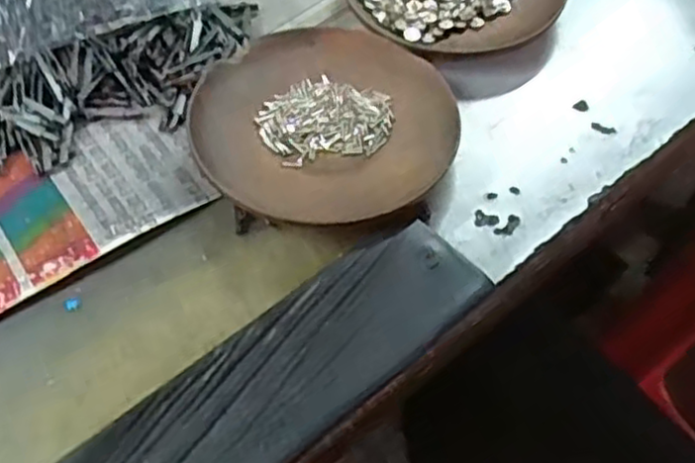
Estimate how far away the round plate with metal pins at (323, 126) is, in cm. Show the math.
Opposite edges: (187, 122), (460, 122)
True size ~ 12.2 cm
Apparent size = 460 - 187 = 273 px
Focal length ~ 740 px
Depth = focal length * true size / apparent size = 740 * 12.2 / 273 = 33.1 cm
